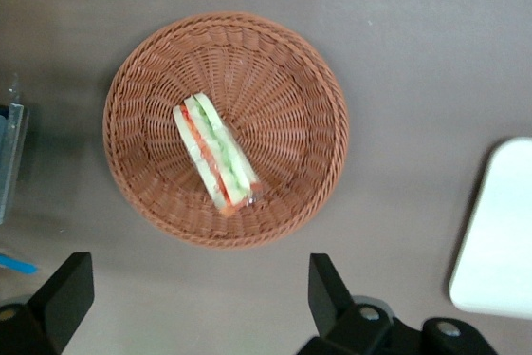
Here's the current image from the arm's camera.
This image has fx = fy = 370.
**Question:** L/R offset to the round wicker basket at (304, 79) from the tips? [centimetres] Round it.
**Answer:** right 10 cm

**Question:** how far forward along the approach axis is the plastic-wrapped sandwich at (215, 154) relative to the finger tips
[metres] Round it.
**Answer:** approximately 0.25 m

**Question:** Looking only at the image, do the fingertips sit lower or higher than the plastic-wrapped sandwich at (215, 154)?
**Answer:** lower

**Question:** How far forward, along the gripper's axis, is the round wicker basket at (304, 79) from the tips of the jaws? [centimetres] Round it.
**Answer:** approximately 29 cm

